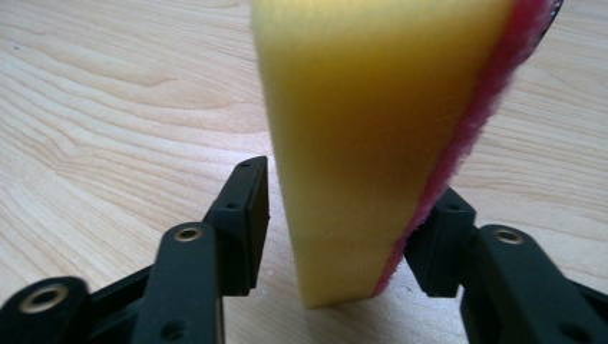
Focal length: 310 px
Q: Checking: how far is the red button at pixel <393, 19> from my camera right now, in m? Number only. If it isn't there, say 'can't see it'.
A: can't see it
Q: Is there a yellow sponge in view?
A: yes
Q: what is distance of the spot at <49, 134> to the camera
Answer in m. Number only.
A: 0.177
